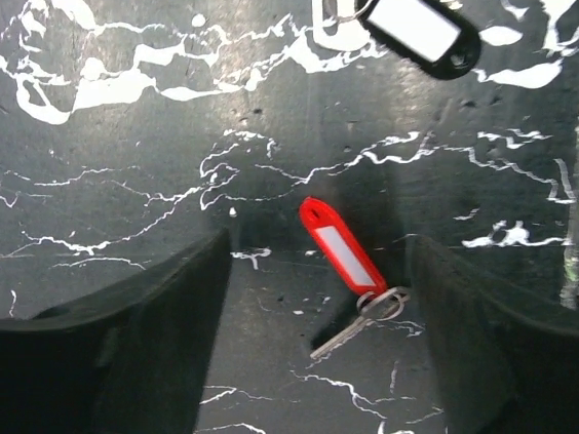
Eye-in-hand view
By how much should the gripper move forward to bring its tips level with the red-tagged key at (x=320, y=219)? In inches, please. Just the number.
0.4
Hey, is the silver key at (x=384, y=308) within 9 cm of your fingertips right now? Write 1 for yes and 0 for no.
1
